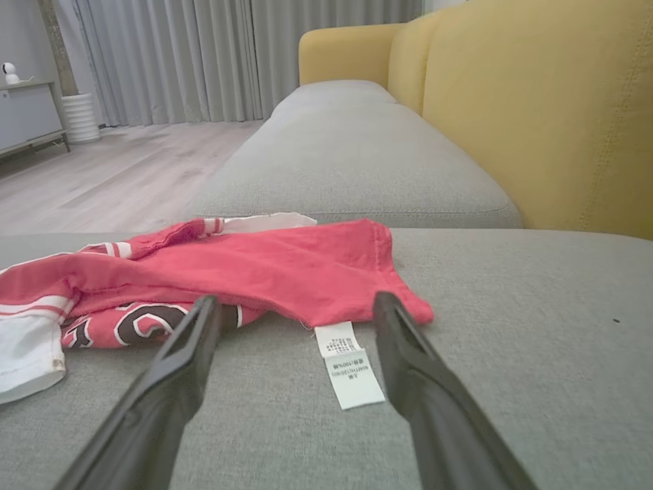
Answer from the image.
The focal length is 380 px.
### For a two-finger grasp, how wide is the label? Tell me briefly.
The real width of the label is roughly 27 mm.

